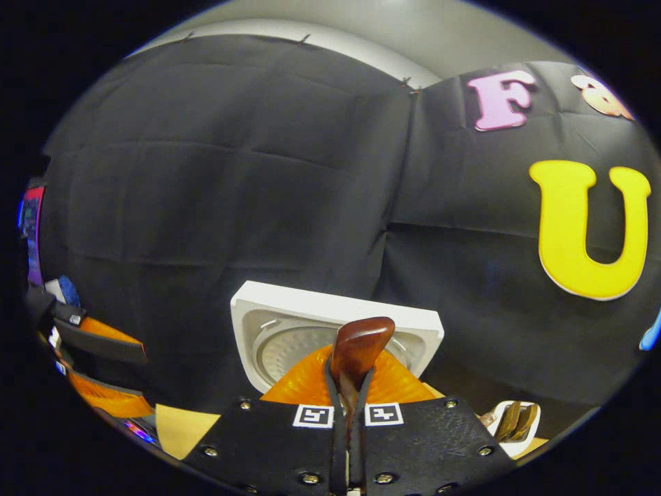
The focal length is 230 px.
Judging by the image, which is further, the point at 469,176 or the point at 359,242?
the point at 359,242

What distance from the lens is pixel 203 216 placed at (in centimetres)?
56.9

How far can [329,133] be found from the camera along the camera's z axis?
70.2 centimetres

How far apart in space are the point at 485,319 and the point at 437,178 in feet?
1.521

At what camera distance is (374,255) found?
2.365 ft

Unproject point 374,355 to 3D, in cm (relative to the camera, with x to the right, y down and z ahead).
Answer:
(2.1, 6.0, 9.5)

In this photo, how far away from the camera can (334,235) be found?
781 millimetres

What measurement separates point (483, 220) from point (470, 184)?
118 mm

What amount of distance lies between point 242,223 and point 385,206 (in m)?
0.458

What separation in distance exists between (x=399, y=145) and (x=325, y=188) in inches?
12.41

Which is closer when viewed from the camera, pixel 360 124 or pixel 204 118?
pixel 204 118

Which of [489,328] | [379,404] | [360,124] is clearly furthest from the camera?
[360,124]

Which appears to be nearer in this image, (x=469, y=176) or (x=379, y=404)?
(x=379, y=404)

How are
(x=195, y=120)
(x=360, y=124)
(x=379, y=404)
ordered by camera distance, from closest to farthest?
(x=379, y=404), (x=195, y=120), (x=360, y=124)

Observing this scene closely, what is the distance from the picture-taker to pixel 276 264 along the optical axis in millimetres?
708

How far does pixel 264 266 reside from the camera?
0.687 m

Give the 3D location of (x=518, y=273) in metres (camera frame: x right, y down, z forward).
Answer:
(0.445, 0.067, 0.381)

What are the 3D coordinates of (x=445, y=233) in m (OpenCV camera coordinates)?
(0.308, -0.047, 0.535)

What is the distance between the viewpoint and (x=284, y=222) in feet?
2.340

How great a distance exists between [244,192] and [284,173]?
5.75 inches

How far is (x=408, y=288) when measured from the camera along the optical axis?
603 mm

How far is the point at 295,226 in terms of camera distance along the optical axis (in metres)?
0.734

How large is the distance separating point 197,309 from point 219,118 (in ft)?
2.231
